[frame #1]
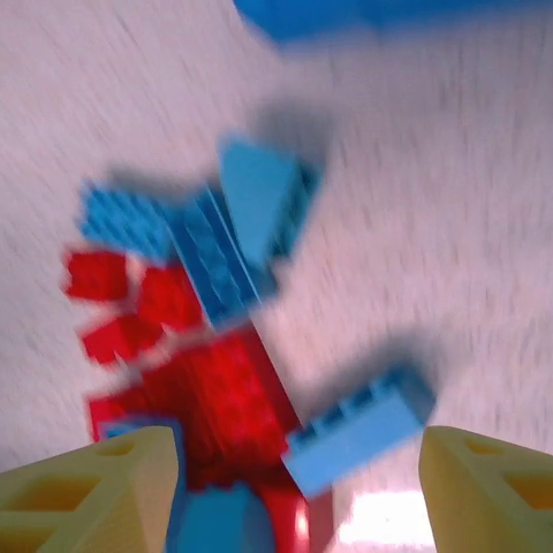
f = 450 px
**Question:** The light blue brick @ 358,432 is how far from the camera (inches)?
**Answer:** 7.1 inches from the camera.

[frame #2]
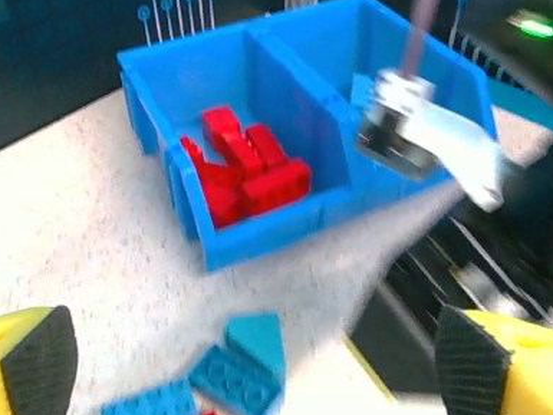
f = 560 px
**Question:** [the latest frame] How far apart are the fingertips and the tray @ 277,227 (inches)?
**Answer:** The gap is 14.8 inches.

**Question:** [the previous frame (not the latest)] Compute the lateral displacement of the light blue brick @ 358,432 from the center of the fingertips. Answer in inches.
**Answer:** For the light blue brick @ 358,432: 1.0 inches right.

